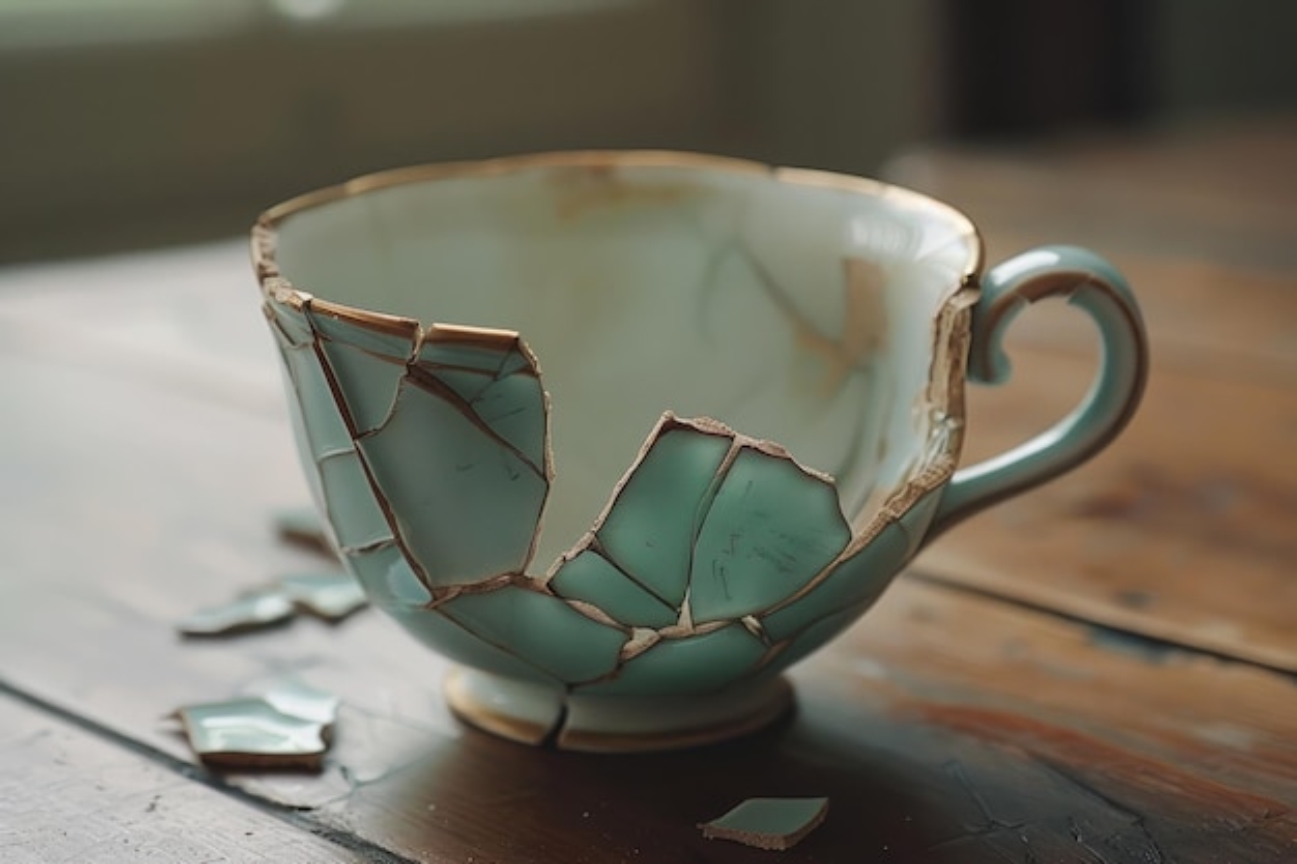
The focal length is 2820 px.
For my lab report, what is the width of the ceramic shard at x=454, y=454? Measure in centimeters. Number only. 2.6
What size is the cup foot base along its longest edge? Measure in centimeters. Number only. 4.2
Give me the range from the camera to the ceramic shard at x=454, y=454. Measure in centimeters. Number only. 33.0
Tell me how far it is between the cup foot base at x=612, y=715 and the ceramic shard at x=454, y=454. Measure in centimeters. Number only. 4.6
